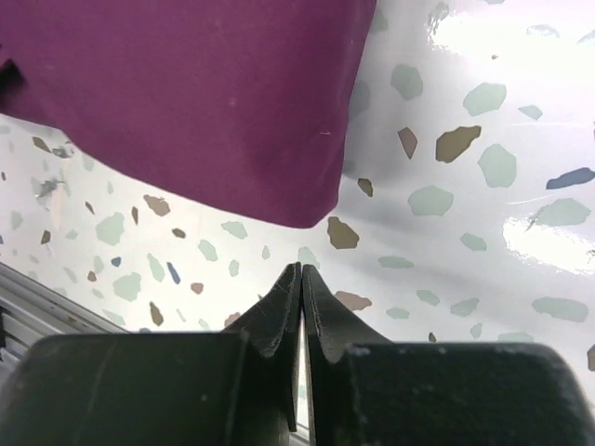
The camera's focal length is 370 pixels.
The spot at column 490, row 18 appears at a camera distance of 136 mm.
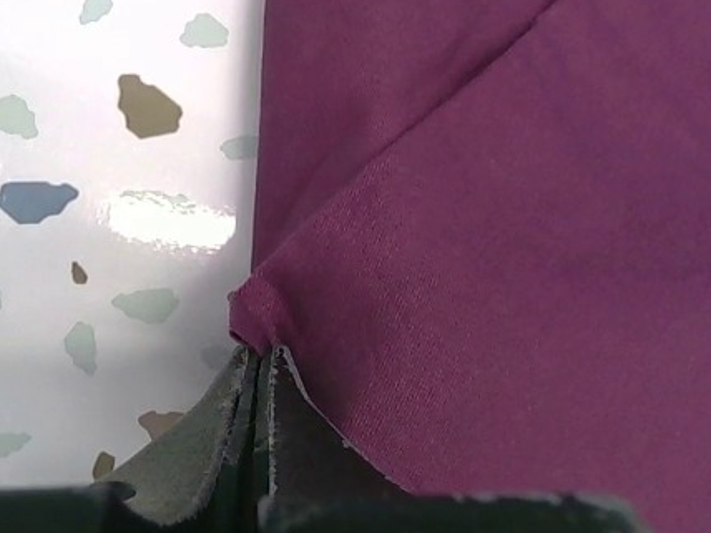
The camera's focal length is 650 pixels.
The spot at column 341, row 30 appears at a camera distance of 184 mm.
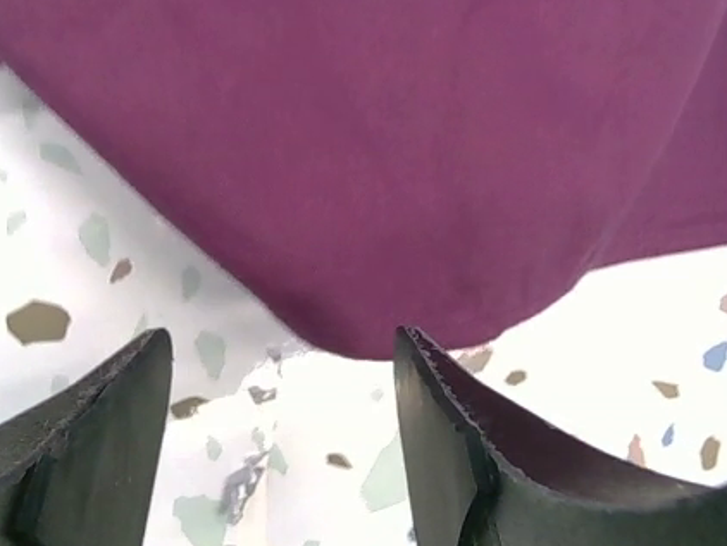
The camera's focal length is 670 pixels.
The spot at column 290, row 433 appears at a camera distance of 241 mm.
